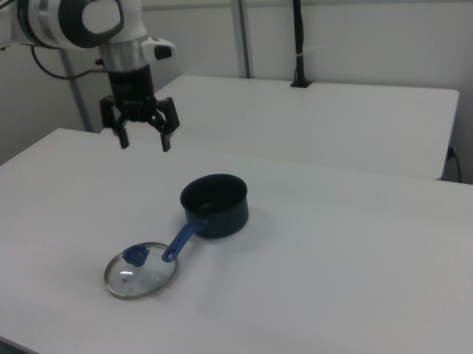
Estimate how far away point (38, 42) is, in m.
0.709
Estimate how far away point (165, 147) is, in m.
0.862
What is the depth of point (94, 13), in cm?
65.9
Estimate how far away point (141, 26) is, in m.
0.763
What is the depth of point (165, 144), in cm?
85.8
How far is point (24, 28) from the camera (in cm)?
69.1
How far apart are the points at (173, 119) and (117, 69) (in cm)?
13.7
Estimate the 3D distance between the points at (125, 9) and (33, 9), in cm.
13.6
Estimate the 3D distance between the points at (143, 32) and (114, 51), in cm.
5.9
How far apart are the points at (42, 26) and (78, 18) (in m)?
0.065
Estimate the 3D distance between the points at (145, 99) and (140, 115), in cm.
3.1
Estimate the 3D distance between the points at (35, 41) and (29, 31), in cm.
2.2
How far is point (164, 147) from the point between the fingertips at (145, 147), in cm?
4.9
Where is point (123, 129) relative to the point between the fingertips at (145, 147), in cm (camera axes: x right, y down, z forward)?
-4.4, -3.7, -0.1
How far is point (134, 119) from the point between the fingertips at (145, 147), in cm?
6.8
